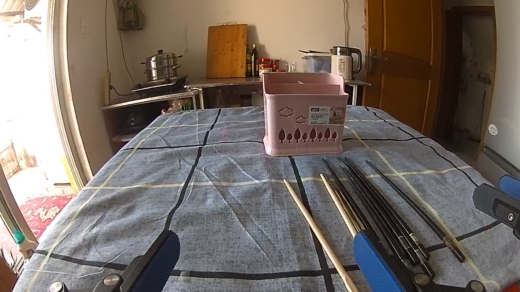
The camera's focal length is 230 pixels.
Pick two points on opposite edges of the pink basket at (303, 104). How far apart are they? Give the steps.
Actual size: about 14.3 cm
Opposite edges: (264, 114), (345, 114)
Size in the image = 345 - 264 = 81 px
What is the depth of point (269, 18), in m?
1.489
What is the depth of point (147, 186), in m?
0.308
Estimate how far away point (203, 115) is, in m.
0.650
